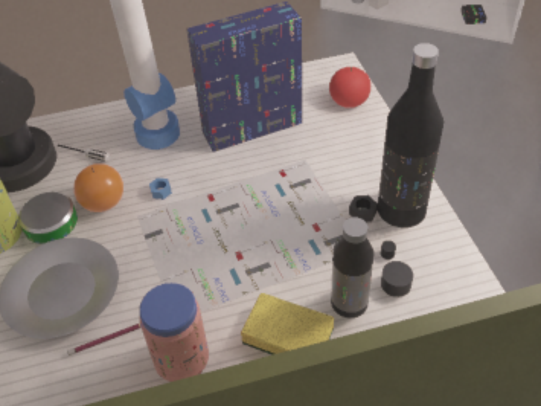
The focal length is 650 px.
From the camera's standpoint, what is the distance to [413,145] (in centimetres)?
87.5

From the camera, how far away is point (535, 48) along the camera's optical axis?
91.34 inches

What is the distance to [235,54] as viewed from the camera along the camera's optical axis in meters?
1.00

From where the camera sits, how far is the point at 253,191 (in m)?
1.07

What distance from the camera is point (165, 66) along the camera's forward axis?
2.34 meters

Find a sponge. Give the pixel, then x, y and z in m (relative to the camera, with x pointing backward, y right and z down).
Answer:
(284,325), at (-0.869, 0.018, 0.161)

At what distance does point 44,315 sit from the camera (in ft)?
3.02

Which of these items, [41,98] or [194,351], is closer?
[194,351]

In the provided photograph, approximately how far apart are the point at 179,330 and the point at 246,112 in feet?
1.48

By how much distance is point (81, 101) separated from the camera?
222.8 cm

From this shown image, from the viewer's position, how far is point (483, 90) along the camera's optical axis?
2.17 m

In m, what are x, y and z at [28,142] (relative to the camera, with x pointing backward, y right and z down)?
(-1.079, -0.407, -0.101)

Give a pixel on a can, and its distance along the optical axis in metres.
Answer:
[48, 217], 1.000 metres

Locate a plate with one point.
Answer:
(58, 287)

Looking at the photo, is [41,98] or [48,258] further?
[41,98]

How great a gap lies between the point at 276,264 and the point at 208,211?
0.500 ft

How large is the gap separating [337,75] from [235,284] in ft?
1.44

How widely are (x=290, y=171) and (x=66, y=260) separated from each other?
0.38 m

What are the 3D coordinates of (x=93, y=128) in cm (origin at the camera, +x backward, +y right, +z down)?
(-118.5, -32.6, -13.6)
